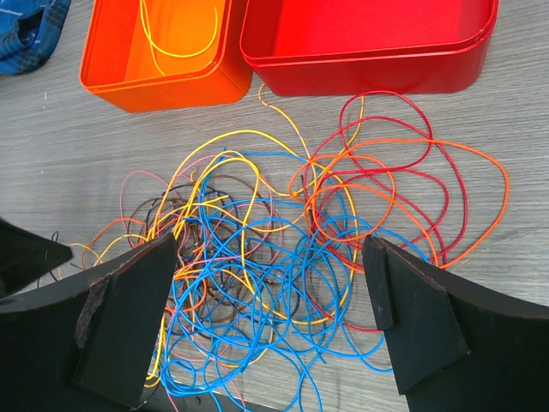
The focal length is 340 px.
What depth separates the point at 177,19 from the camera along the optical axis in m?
0.395

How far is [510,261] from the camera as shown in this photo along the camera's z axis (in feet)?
0.738

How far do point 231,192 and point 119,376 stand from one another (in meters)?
0.234

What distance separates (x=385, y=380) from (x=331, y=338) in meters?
0.047

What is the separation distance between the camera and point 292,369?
0.272 metres

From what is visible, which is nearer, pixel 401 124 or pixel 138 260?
pixel 138 260

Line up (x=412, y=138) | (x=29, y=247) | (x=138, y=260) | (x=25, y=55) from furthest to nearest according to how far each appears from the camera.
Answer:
(x=25, y=55) → (x=29, y=247) → (x=412, y=138) → (x=138, y=260)

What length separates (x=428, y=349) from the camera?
92 mm

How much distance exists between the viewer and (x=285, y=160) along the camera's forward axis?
0.307 meters

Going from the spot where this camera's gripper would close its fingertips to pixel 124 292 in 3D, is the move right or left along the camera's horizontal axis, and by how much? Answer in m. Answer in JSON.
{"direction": "left", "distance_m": 0.043}

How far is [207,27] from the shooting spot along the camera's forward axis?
37.3 cm

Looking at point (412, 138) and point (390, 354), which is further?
point (412, 138)

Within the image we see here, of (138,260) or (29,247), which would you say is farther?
(29,247)

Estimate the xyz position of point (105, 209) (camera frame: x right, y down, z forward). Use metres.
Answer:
(-0.200, 0.005, 0.392)

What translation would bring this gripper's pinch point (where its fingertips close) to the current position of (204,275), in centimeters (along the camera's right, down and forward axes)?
(-5.3, 3.6, 11.3)

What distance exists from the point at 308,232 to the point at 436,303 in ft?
0.653

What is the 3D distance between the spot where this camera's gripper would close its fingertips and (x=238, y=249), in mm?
148

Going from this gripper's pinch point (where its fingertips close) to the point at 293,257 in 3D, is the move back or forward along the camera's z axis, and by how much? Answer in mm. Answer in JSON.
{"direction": "forward", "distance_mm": 122}

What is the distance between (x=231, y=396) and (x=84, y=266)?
0.233 metres

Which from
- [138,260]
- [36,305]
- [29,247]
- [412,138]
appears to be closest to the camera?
[36,305]

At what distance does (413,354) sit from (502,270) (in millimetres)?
167

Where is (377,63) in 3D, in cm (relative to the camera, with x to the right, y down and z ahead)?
(7.3, -10.1, 23.8)

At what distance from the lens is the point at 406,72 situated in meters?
0.243

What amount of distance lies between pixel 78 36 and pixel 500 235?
568mm

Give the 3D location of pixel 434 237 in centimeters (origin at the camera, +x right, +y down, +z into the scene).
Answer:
(11.7, 2.3, 24.7)

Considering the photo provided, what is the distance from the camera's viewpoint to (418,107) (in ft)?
0.879

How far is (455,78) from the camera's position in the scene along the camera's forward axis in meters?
0.240
